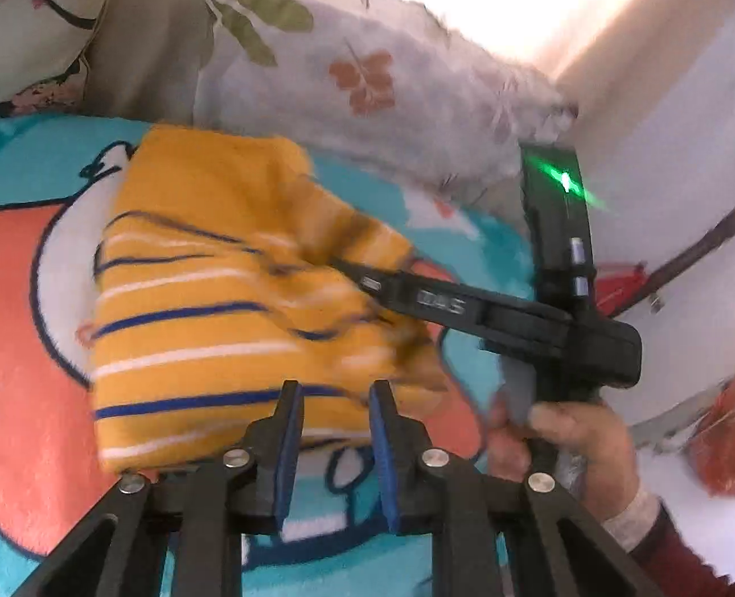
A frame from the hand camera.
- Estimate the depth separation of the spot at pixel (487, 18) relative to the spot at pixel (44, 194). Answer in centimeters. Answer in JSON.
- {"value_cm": 12.2}
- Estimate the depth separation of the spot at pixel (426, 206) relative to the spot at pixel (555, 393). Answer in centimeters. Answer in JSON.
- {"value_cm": 36.6}
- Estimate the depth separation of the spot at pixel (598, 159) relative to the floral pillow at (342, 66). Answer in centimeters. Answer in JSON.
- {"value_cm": 24.4}
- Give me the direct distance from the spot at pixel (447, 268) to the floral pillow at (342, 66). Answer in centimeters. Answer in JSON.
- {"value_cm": 28.9}
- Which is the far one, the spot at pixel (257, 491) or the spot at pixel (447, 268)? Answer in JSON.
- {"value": "spot at pixel (447, 268)"}
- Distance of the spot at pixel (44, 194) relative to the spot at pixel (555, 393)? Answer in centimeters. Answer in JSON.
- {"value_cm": 39.1}
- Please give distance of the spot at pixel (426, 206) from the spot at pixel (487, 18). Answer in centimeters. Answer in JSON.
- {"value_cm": 29.5}
